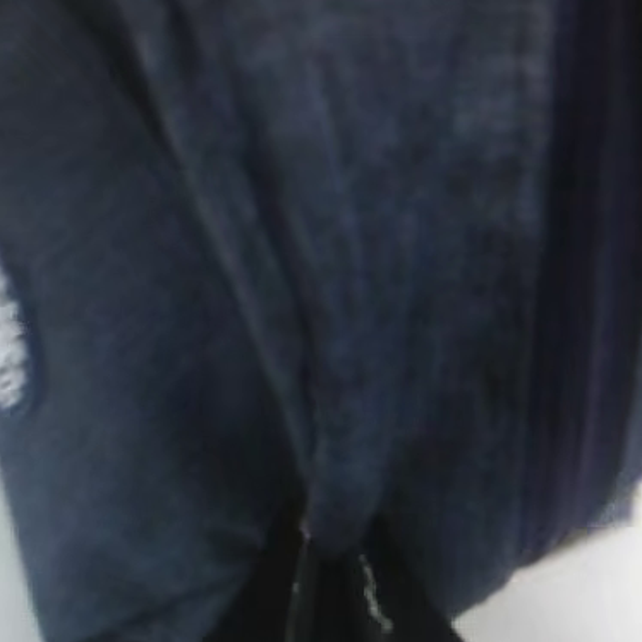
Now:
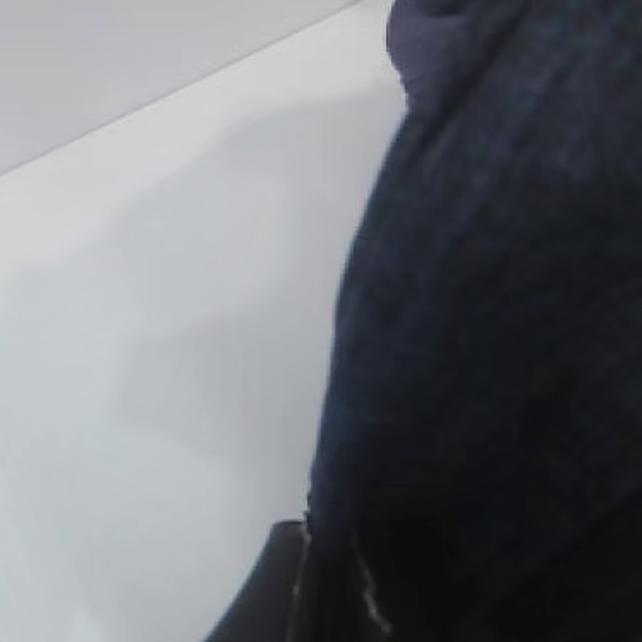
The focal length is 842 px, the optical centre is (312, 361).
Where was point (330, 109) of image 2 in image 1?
out of view
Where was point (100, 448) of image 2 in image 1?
out of view
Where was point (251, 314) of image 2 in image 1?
out of view
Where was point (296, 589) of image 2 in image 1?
on the gripper
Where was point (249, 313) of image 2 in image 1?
out of view
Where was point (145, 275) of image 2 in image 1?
out of view
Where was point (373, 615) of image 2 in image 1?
on the gripper
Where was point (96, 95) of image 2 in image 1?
out of view
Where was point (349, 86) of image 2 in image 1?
out of view
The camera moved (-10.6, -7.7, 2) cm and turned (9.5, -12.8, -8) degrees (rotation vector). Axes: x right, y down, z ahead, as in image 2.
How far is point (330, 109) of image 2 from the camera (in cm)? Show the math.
Match in image 1: out of view, so can't triangulate
Depth by eye: about 36.9 cm
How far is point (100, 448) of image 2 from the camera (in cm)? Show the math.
Match in image 1: out of view, so can't triangulate
Depth by eye: about 28.5 cm
